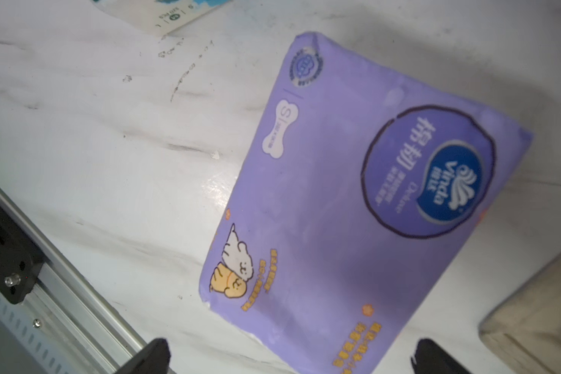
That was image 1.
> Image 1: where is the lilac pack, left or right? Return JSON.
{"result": "right"}
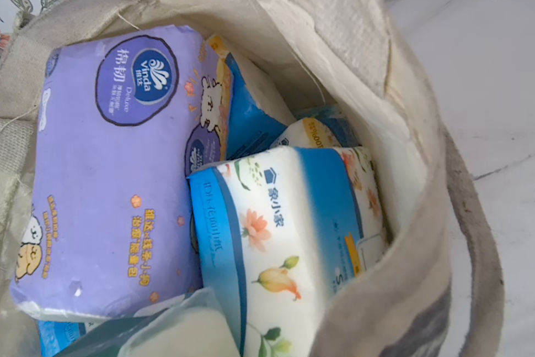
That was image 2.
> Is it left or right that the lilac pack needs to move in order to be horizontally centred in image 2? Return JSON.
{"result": "right"}
